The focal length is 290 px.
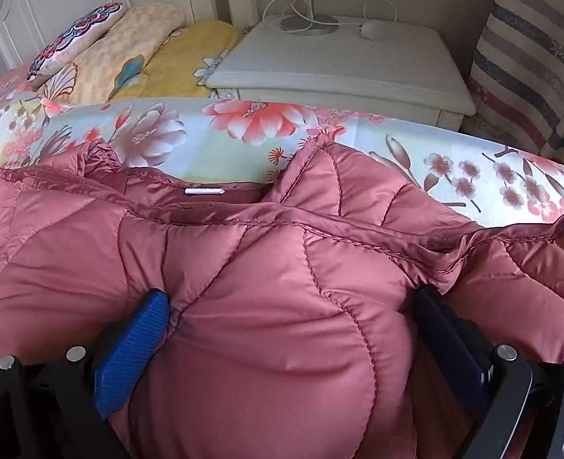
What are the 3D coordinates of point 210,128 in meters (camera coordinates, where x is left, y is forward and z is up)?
(0.052, 0.199, 0.073)

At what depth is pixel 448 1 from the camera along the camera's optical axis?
1.679 feet

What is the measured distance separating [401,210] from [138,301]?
0.117 metres

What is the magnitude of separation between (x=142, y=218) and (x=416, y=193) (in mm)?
127

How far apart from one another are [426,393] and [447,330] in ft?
0.082

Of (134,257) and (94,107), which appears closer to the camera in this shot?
(134,257)

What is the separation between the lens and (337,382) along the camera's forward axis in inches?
3.13

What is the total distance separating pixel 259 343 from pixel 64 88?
0.752 m

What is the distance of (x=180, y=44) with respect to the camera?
62.5cm

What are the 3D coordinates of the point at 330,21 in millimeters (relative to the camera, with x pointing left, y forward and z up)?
(-122, 601, 529)

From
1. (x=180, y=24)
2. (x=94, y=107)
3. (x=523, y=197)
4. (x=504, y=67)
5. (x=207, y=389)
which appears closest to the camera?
(x=207, y=389)

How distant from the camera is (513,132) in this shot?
0.444 metres

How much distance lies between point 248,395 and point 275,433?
1.4 cm

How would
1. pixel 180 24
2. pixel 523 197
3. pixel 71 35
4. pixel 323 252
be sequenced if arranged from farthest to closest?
pixel 180 24, pixel 71 35, pixel 523 197, pixel 323 252

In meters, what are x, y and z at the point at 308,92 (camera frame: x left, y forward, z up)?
(-0.048, 0.489, 0.248)

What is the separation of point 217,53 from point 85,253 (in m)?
0.655

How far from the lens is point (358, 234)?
0.359 feet

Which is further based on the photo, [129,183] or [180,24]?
[180,24]

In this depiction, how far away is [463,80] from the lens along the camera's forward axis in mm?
499

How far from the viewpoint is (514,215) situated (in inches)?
5.51

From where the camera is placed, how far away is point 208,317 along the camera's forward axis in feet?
0.311

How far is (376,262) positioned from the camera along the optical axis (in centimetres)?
10.5

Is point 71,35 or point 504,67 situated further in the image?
point 71,35
